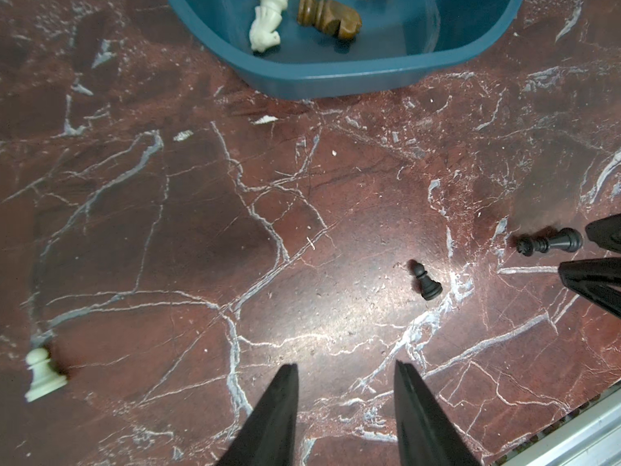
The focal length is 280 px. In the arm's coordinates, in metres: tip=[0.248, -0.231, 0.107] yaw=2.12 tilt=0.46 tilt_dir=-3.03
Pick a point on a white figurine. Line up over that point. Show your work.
White figurine: at (48, 380)
Spot straight below the gripper: (316, 290)
Gap right in the picture ≈ -0.151 m
Gap up in the picture ≈ -0.036 m
Picture right, in the arm's axes = (cos(yaw), sin(yaw)) = (cos(2.12), sin(2.12)) = (-0.522, 0.853)
Picture up, in the arm's axes = (-sin(yaw), cos(yaw)) = (-0.853, -0.522)
Move = gap right × picture right + gap up × picture up = -0.151 × (-0.522, 0.853) + (-0.036) × (-0.853, -0.522) = (0.110, -0.110) m
Goal = tip + move = (0.248, -0.231) + (0.110, -0.110) = (0.358, -0.341) m
Distance to move = √(0.110² + (-0.110)²) = 0.156 m
Lined up before moving (within 0.02 m)? 0.156 ≥ 0.02, so no
